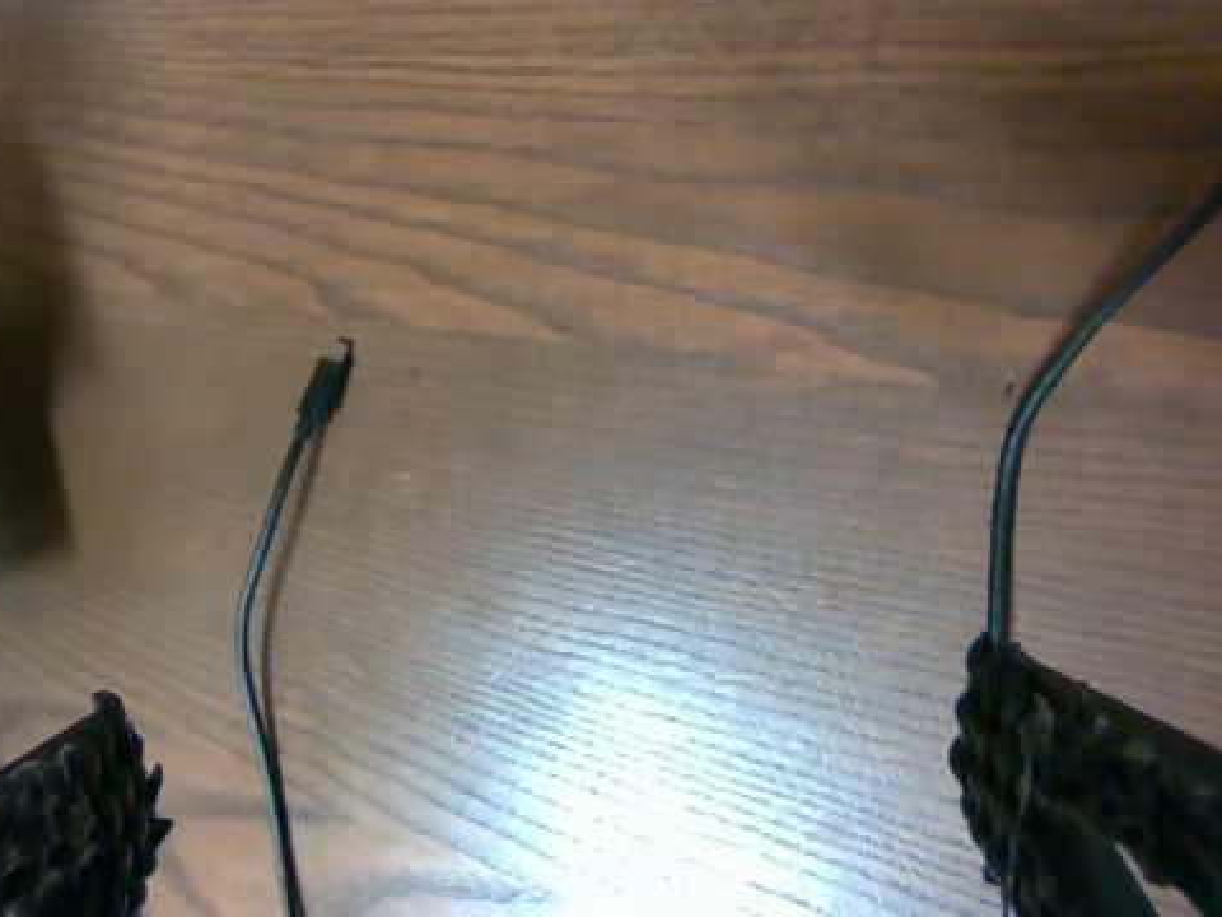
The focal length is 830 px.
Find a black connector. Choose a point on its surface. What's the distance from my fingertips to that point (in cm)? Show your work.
Where the fingertips would meet: at (522, 758), depth: about 9.5 cm
Black connector: at (324, 390), depth: about 29.5 cm
Forward = object depth - fingertip depth = 29.5 - 9.5 = 20.0 cm
Right of the fingertips: about -7.1 cm
Down from the fingertips: about -5.7 cm
Distance = sqrt(forward^2 + right^2 + down^2) = sqrt(20.0^2 + (-7.1)^2 + (-5.7)^2) = 22.0 cm
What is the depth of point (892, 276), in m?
0.22
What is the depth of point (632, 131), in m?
0.25
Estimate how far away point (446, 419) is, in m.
0.28
